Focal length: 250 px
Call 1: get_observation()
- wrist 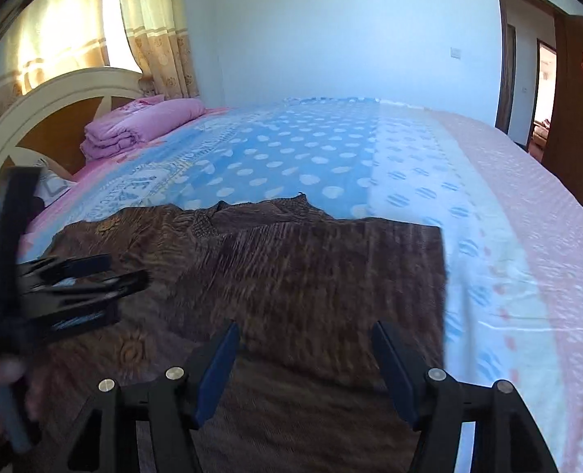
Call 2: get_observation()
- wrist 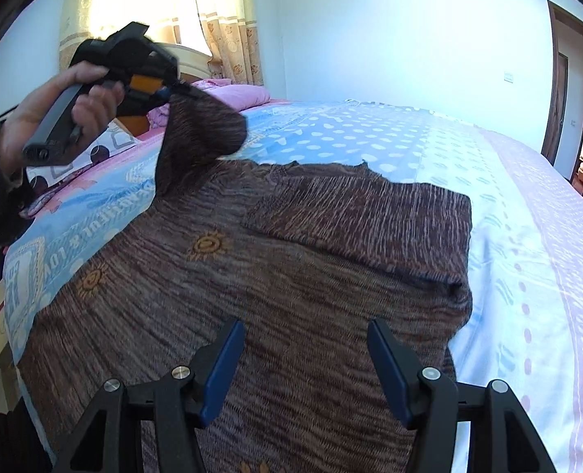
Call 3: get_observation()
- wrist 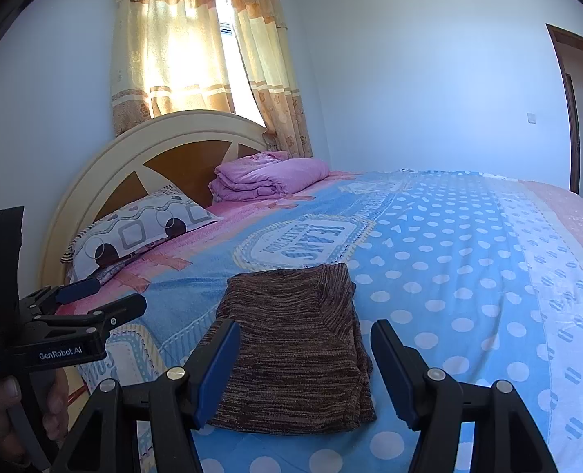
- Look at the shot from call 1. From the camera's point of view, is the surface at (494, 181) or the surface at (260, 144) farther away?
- The surface at (260, 144).
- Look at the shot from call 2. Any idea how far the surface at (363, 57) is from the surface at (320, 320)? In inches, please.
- About 90.4 in.
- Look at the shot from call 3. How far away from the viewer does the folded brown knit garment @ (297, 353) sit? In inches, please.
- About 9.8 in.
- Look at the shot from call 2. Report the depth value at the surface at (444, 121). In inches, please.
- About 33.6 in.
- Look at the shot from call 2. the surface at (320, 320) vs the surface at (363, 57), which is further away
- The surface at (363, 57).
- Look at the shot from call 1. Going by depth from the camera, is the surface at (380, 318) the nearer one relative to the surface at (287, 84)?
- Yes.
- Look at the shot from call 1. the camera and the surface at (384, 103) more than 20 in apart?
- Yes.
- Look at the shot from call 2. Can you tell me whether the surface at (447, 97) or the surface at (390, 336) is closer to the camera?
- The surface at (390, 336).
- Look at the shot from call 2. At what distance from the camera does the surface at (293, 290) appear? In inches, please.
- About 7.5 in.
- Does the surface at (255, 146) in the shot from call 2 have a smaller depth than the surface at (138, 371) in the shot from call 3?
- No.
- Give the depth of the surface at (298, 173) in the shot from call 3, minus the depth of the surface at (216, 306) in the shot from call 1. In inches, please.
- 40.3 in.
